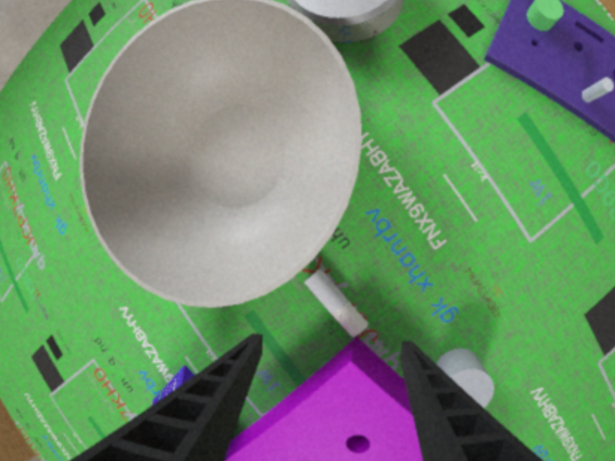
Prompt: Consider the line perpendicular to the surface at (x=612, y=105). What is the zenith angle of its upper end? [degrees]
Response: 0 degrees

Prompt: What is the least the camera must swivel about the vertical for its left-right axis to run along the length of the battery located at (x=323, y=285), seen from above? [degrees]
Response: 49 degrees

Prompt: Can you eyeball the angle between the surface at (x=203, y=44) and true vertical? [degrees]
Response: 33 degrees

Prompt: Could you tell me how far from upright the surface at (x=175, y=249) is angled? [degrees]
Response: 37 degrees

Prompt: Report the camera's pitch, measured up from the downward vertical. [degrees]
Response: 12 degrees

